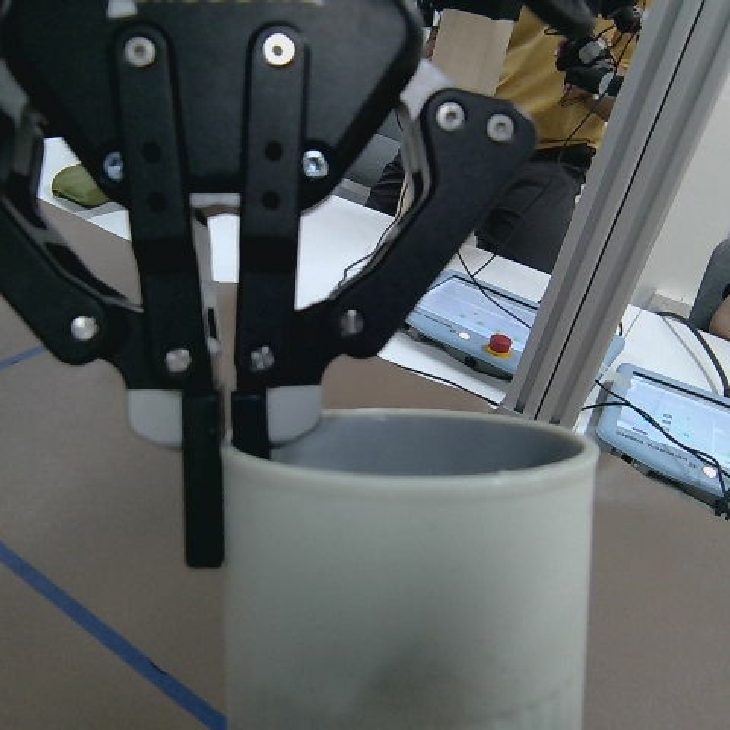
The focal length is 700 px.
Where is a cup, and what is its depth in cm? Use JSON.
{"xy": [408, 571], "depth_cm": 13.2}
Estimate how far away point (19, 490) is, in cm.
48.2
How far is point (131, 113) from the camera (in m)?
0.14
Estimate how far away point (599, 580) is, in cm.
50.5
